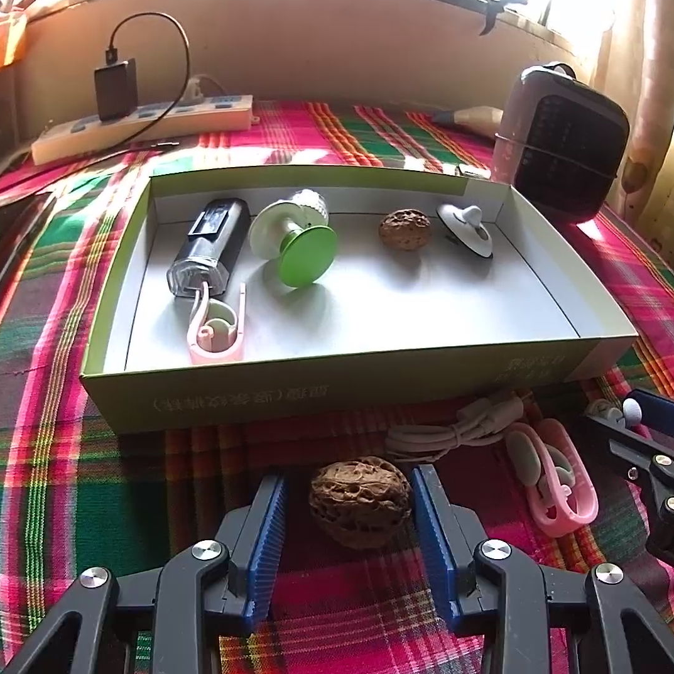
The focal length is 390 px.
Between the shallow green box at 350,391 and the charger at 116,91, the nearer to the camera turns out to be the shallow green box.
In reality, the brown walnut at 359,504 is 3 cm wide.
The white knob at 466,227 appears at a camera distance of 21 cm.
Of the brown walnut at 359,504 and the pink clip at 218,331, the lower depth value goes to the brown walnut.
